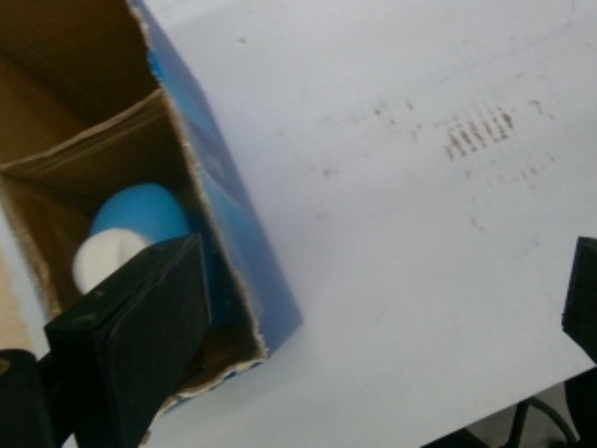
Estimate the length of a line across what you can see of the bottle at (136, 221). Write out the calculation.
Real size ≈ 5.9 cm
Opposite edges: (75, 256), (176, 199)
Apparent size = √((176 - 75)² + (256 - 199)²) = 116 px
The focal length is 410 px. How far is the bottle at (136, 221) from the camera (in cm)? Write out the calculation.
Distance = focal length · real size / apparent size = 410 · 5.9 / 116 = 20.9 cm
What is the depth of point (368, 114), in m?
0.385
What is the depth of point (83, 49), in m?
0.281
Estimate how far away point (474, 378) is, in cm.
35.8
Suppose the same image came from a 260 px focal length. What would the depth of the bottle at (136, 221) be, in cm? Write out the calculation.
Distance = focal length · real size / apparent size = 260 · 5.9 / 116 = 13.2 cm
